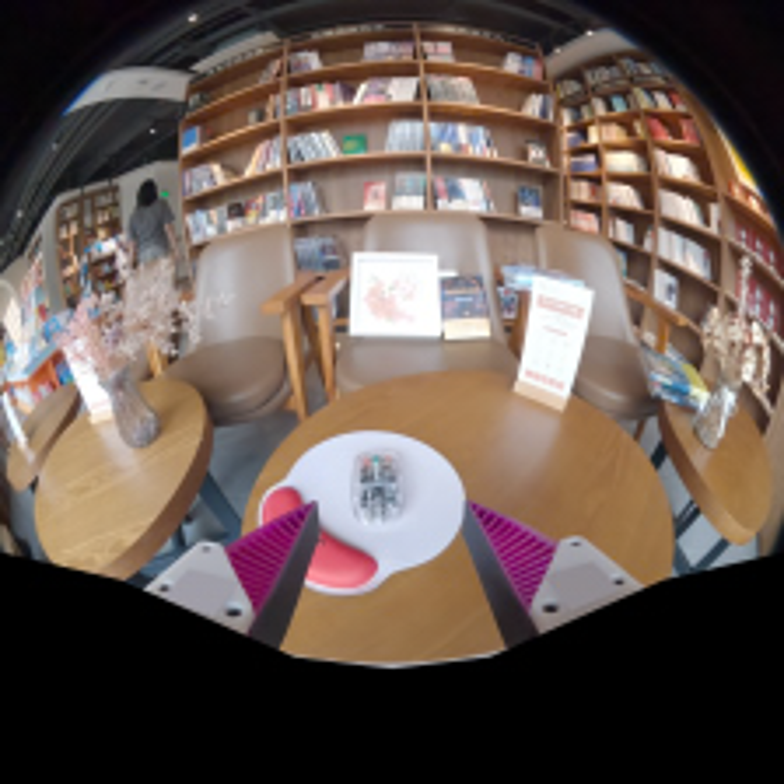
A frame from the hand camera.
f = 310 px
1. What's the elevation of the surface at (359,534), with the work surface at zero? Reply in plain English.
Relative to the work surface, the height of the surface at (359,534) is 0.0cm.
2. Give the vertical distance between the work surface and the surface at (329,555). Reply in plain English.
Measured up from the work surface, the surface at (329,555) is at 1.7cm.
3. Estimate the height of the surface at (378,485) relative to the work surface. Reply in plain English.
Measured up from the work surface, the surface at (378,485) is at 2.2cm.
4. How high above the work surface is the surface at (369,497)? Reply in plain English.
The surface at (369,497) is 2.0cm above the work surface.
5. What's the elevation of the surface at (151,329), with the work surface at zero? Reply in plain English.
The surface at (151,329) is 20.6cm above the work surface.
